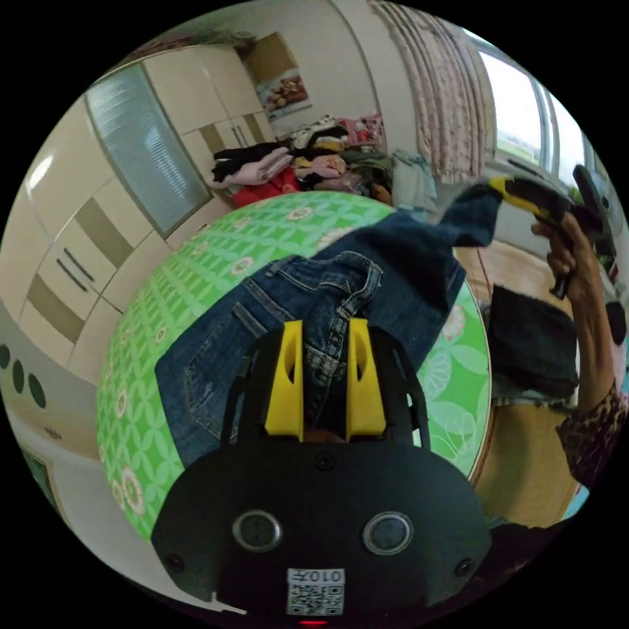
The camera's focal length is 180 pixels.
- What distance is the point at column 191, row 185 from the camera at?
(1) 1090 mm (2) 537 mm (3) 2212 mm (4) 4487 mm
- (1) 1090 mm
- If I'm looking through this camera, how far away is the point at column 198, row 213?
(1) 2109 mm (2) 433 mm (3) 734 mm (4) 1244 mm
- (4) 1244 mm
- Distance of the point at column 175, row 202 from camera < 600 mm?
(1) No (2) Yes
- (1) No
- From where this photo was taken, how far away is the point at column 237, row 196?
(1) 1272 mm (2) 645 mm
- (1) 1272 mm
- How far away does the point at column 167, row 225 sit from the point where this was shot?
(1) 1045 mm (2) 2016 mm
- (1) 1045 mm
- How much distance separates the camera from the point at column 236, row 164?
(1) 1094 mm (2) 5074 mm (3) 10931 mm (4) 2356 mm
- (1) 1094 mm
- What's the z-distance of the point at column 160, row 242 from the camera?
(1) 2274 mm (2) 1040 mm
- (2) 1040 mm
